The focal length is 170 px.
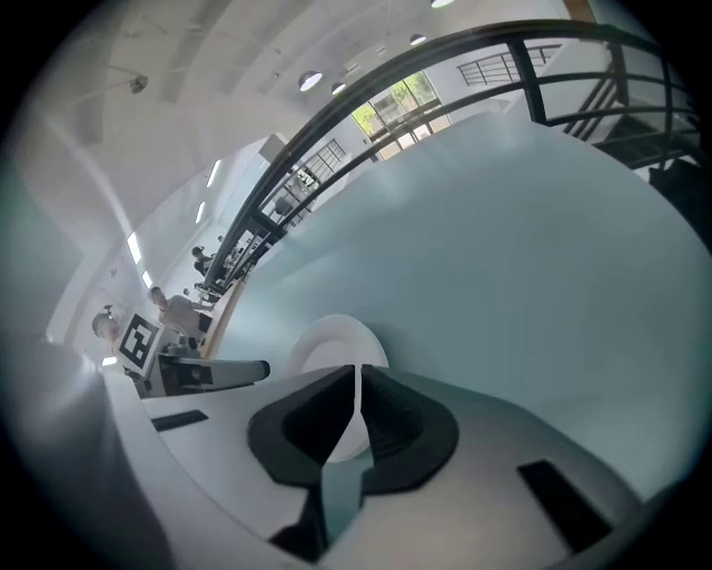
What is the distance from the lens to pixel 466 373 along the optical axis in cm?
10.9

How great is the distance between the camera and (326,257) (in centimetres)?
34.4

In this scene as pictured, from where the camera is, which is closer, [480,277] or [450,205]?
[480,277]

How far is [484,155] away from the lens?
208 millimetres

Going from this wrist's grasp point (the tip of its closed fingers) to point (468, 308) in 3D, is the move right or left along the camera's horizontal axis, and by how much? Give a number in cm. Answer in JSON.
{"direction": "right", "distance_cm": 10.6}

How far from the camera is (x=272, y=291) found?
0.46 m

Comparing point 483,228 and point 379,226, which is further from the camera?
point 379,226

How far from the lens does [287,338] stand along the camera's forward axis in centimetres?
28.4

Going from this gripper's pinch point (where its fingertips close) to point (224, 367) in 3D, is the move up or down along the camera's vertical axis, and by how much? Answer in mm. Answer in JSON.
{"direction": "down", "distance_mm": 42}

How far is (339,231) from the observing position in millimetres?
372

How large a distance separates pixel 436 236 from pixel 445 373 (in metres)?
0.16

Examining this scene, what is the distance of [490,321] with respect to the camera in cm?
11.6

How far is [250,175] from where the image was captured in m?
4.55

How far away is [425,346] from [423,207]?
8.04 inches

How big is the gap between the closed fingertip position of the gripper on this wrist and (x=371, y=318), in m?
0.09

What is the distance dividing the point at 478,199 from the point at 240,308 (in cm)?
81.8

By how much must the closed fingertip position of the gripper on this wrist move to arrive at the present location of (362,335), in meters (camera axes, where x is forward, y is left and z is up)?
(0.065, -0.011, -0.002)

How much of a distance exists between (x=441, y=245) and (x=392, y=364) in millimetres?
143

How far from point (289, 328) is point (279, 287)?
174 millimetres

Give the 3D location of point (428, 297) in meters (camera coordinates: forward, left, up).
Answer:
(0.163, -0.072, -0.014)

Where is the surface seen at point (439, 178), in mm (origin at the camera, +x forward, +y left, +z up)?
(250, -144, 184)

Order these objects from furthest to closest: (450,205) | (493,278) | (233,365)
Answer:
(450,205) → (233,365) → (493,278)

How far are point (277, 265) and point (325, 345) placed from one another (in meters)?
0.44

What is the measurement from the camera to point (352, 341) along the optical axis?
0.609ft

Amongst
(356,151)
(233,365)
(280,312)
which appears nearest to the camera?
(233,365)

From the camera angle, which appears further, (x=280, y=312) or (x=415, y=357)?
(x=280, y=312)

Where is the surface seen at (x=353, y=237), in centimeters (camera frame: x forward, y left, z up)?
(31.9, 0.9, 8.9)
